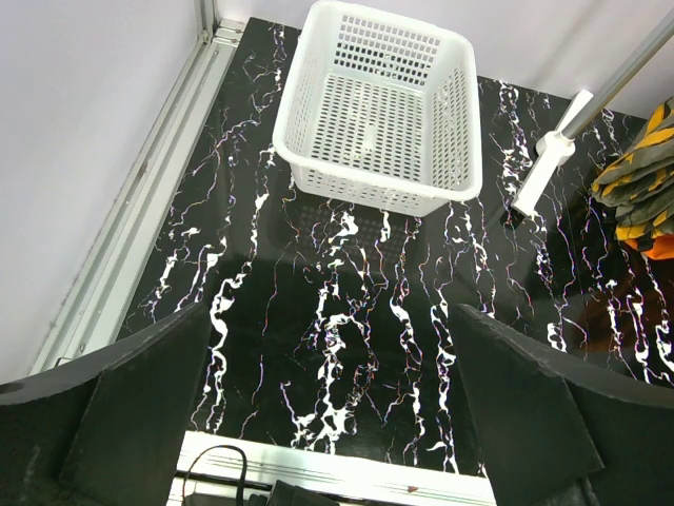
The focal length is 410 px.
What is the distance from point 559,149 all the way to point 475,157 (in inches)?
10.14

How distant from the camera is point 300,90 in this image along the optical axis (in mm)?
565

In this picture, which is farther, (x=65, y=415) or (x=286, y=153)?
(x=286, y=153)

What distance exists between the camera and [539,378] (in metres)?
0.085

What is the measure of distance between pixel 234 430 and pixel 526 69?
0.790 metres

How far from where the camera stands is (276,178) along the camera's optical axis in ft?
1.929

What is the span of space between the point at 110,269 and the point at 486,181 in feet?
1.827

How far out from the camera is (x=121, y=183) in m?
0.566

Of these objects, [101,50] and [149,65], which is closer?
[101,50]

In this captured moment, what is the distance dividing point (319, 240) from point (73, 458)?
1.596ft

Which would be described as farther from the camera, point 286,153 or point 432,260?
point 432,260

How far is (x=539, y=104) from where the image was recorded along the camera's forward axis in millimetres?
786

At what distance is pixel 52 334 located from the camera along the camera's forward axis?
18.22 inches

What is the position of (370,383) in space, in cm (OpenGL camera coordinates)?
(3.7, -14.6, -47.4)

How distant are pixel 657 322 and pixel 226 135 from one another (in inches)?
27.08

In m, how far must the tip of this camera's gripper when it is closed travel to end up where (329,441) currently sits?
0.338

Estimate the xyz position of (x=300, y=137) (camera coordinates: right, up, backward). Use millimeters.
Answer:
(-55, 173, -595)

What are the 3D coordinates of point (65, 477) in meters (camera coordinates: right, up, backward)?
(-0.046, -0.037, -0.069)

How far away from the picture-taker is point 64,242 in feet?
1.553

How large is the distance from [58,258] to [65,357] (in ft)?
0.376

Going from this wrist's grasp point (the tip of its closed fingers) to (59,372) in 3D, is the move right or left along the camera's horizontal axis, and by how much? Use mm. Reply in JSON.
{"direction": "left", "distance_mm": 55}

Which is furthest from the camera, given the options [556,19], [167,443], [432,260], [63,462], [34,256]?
[556,19]

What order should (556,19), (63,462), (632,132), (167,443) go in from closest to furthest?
(63,462)
(167,443)
(556,19)
(632,132)

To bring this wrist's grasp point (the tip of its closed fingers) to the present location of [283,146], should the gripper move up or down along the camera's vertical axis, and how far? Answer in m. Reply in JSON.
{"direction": "up", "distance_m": 0.149}

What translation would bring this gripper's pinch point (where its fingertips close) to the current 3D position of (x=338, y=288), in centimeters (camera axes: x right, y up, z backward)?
(0.2, -2.1, -37.5)

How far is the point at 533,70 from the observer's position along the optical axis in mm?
771

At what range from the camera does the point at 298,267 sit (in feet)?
1.732
